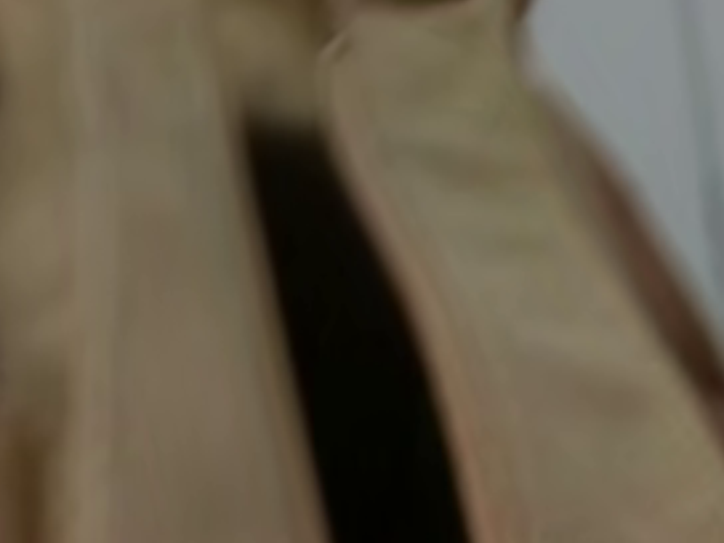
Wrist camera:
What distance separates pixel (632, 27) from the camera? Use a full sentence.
Pixel (632, 27) sits 65.5 centimeters from the camera.

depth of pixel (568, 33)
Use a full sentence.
Relative to the camera, pixel (568, 33) sits at a depth of 68.1 centimeters.

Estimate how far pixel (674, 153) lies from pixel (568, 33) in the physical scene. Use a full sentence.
distance from pixel (568, 33) to pixel (674, 153) is roughly 7.8 centimeters

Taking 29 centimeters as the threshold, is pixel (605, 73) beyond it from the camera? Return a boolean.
true

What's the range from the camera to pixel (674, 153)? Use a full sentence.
Seen from the camera, pixel (674, 153) lies at a depth of 64.1 centimeters.

